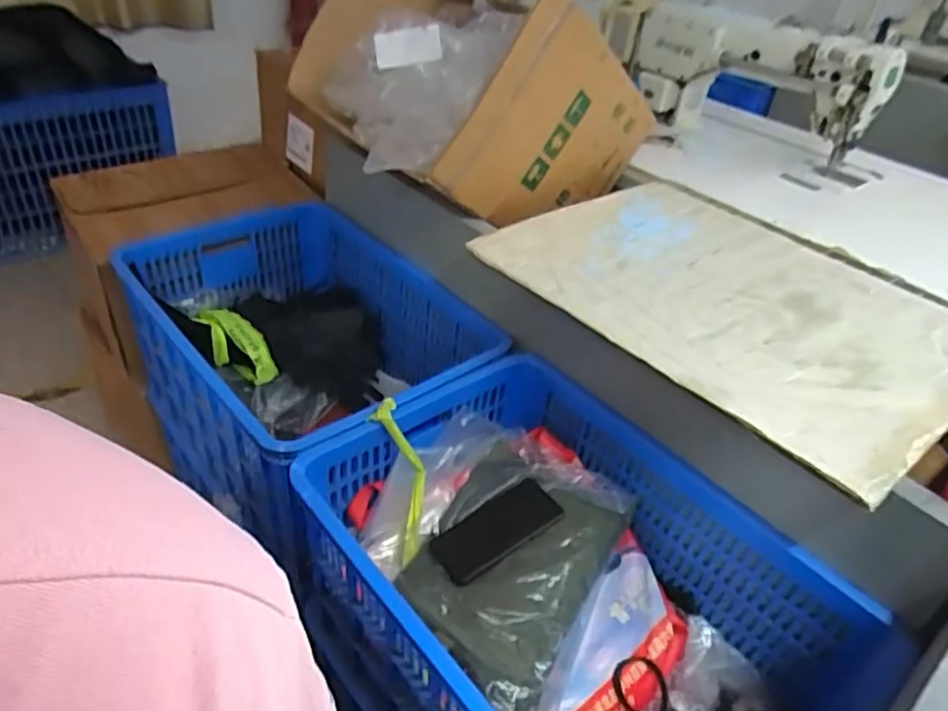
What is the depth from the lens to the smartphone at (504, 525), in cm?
88.9
